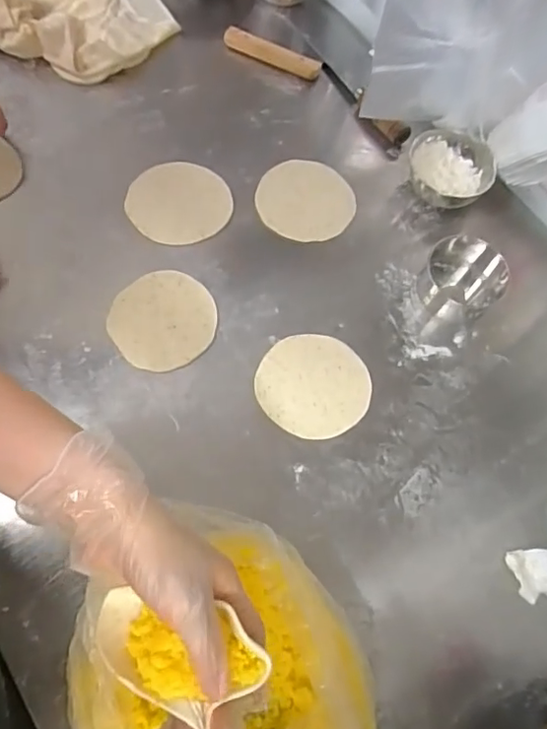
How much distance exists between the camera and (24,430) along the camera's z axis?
31.4 cm

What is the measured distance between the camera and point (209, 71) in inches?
31.65

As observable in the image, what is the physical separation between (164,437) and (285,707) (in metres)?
0.282

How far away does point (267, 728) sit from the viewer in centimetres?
48.1

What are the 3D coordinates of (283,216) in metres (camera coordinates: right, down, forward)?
(0.013, -0.189, 0.698)

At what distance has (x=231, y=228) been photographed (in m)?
0.691

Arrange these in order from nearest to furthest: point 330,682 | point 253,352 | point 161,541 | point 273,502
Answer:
point 161,541, point 330,682, point 273,502, point 253,352

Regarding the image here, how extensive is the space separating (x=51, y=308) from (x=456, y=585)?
54.0 cm

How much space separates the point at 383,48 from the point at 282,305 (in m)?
0.327

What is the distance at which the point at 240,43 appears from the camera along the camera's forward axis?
80.1cm

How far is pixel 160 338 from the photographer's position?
24.50 inches

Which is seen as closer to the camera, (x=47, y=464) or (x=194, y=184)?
(x=47, y=464)

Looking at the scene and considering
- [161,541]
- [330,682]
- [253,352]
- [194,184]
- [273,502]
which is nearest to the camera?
[161,541]

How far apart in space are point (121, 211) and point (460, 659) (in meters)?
0.622

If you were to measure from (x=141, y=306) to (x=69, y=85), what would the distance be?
0.374 metres

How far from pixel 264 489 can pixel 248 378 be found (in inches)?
4.87

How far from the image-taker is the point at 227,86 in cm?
78.7

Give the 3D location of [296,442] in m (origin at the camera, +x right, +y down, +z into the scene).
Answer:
(0.024, 0.085, 0.592)

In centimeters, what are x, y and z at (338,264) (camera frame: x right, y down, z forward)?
(8.2, -12.6, 68.8)

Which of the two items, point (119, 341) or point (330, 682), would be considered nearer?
point (330, 682)

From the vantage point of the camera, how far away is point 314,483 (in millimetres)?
577

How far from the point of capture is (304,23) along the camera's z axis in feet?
2.804

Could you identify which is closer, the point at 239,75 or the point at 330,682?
the point at 330,682
